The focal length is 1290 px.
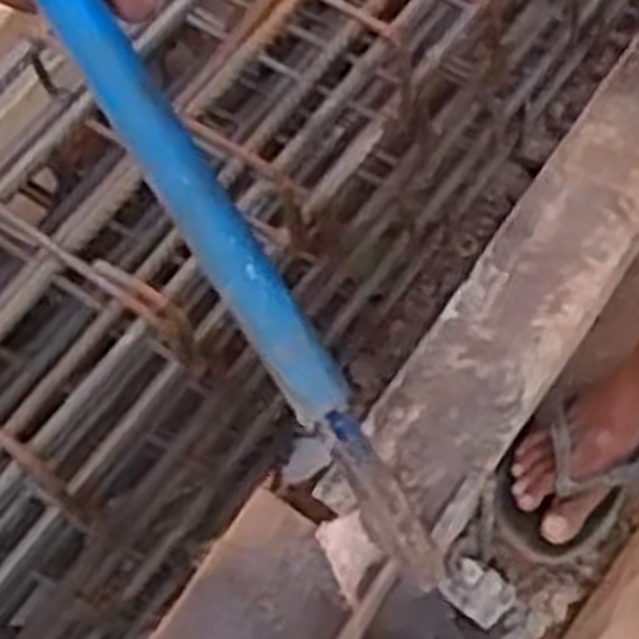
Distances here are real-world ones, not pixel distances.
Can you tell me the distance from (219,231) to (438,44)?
57.7cm

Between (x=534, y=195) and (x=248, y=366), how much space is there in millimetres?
460

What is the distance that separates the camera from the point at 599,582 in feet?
4.005

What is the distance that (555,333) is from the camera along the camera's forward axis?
1.285 metres

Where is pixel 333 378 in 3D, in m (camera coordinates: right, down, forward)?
(0.005, 0.020, 0.441)

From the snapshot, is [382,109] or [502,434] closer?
[382,109]

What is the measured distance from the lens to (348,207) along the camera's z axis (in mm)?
1093

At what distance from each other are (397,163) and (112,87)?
65.5 centimetres

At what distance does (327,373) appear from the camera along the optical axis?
1.446ft

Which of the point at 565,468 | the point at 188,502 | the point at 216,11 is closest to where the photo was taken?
the point at 216,11

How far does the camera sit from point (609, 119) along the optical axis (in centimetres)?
136.6

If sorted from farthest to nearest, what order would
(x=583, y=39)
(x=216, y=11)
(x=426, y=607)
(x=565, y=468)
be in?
1. (x=583, y=39)
2. (x=565, y=468)
3. (x=216, y=11)
4. (x=426, y=607)

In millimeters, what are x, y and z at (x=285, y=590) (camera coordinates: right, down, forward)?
(-12, 100, 476)

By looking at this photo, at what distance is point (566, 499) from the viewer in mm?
1217

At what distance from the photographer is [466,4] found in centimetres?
100.1

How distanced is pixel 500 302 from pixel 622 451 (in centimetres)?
19.4

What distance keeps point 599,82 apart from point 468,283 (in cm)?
28.5

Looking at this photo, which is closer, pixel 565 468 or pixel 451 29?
pixel 451 29

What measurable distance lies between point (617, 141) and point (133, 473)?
652mm

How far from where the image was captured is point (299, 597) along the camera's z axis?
1.557ft

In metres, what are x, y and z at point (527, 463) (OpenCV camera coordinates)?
(0.201, 0.139, 1.233)

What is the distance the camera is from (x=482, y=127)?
1205 millimetres
